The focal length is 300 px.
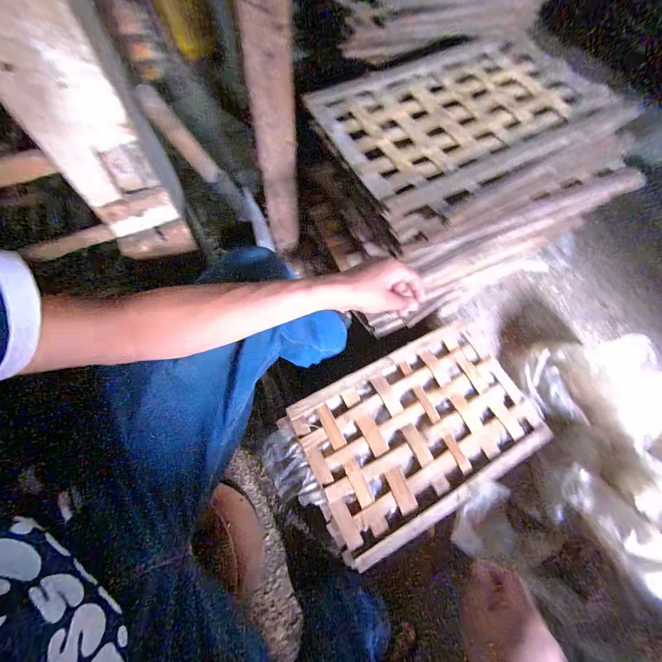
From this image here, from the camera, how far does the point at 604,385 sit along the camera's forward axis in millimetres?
752

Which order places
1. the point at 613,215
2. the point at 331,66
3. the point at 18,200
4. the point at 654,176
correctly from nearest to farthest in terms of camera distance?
the point at 18,200
the point at 331,66
the point at 654,176
the point at 613,215

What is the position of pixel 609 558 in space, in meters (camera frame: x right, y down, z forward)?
(0.546, 0.448, 0.590)

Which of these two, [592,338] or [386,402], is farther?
[592,338]

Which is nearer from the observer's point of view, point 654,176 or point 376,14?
point 376,14

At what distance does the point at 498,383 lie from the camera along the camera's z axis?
769 mm

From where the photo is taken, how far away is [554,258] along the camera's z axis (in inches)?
40.18

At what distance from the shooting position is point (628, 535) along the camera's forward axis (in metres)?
0.580

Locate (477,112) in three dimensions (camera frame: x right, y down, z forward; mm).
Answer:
(294, -436, 609)

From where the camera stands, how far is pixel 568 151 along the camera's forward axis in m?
0.573

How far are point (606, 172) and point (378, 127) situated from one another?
484 mm

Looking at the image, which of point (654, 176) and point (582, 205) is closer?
point (582, 205)

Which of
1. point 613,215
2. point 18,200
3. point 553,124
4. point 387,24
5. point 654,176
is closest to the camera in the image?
point 18,200

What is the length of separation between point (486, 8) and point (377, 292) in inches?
33.12

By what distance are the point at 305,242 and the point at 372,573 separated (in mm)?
763

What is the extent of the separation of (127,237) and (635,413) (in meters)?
1.070

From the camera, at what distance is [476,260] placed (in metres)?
0.737

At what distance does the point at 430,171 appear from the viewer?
537mm

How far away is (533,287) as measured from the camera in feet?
3.260

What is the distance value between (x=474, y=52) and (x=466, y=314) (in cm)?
64.7

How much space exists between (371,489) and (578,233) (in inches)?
42.43

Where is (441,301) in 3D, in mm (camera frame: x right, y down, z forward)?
(292, -75, 805)

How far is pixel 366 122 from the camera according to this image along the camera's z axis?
587 millimetres
